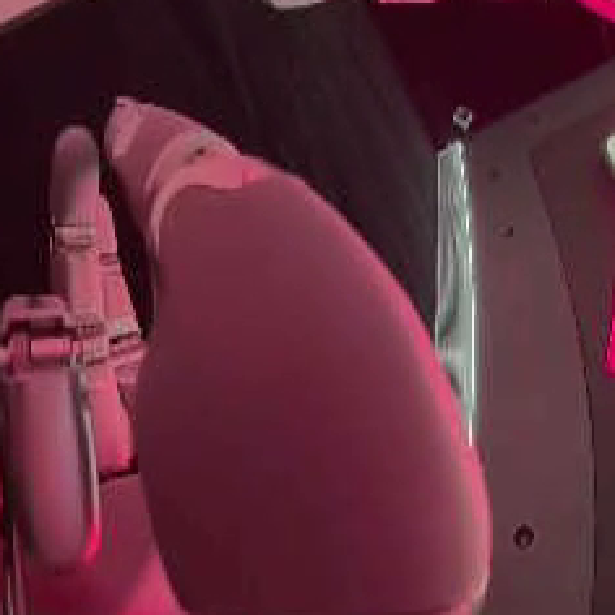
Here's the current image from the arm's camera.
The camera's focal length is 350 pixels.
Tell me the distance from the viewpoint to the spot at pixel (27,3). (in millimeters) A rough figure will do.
167
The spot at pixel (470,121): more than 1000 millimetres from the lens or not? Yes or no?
yes
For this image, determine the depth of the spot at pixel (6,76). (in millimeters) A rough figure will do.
177
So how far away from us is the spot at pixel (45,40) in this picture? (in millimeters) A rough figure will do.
203
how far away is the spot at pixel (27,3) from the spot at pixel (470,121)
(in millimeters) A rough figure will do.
3159
